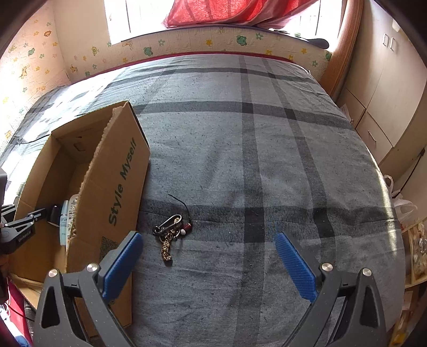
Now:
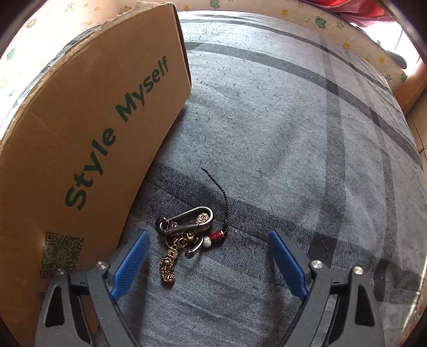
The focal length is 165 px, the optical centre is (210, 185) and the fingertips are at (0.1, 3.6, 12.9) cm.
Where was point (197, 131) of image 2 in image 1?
[160, 175]
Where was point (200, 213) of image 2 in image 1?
[174, 218]
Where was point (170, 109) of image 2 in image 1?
[142, 167]
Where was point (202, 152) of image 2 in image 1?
[166, 186]
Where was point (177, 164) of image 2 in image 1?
[154, 196]
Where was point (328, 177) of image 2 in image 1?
[245, 174]
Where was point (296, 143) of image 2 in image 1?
[220, 162]
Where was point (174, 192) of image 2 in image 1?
[157, 212]
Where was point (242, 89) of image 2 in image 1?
[181, 139]
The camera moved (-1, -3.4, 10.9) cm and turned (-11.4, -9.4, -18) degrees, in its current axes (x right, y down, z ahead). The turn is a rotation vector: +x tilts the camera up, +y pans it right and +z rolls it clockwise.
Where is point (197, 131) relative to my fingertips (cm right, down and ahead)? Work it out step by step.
Match in image 1: (160, 175)
Lens distortion: small
Without the rotation = (160, 175) rotated by (11.4, 9.4, 18) degrees = (197, 131)
Shift in x = 197 - 197 = 0 px, too small to triangulate
Estimated depth ≈ 16.0 cm
Right of the camera ≈ -1.3 cm
Down from the camera ≈ -5.4 cm
From the fingertips = (right, down, depth) - fingertips = (-1.3, -5.4, 16.0) - (0.1, 3.6, 12.9) = (-1.4, -9.0, 3.1) cm
Between the fingers? no
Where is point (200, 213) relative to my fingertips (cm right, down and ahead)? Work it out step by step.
Match in image 1: (174, 218)
Lens distortion: small
Without the rotation = (174, 218) rotated by (11.4, 9.4, 18) degrees = (199, 177)
Shift in y = 177 - 213 = -36 px
Pixels from centre = 177 - 185 = -8 px
Depth = (focal length × move down - pixels from centre × move ahead) / shift = (165 × (-3.4) - (-8) × 10.9) / (-36) = (-561 - (-87.2)) / (-36) = -473.8 / (-36) = 13.2 cm
Right of the camera = (x - centre x) × depth / focal length = (200 - 210) × 13.2 / 165 = -0.8 cm
Down from the camera = (y - centre y) × depth / focal length = (213 - 185) × 13.2 / 165 = 2.2 cm
From the fingertips = (right, down, depth) - fingertips = (-0.8, 2.2, 13.2) - (0.1, 3.6, 12.9) = (-0.9, -1.4, 0.3) cm
Between the fingers? maybe
